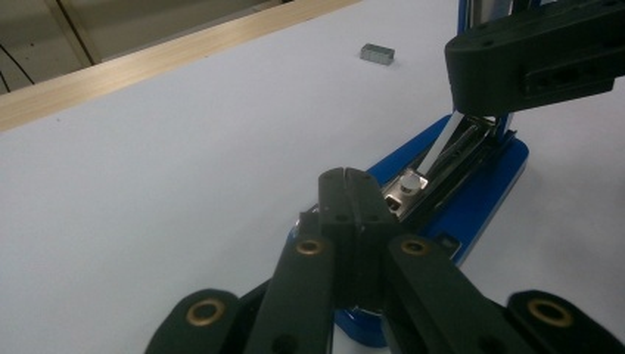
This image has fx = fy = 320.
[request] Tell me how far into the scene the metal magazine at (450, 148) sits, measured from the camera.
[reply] 5.2 in.
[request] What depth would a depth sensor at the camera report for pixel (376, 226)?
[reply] 2.4 in.
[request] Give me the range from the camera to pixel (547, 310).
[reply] 1.7 in.
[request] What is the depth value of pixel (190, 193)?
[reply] 6.2 in.
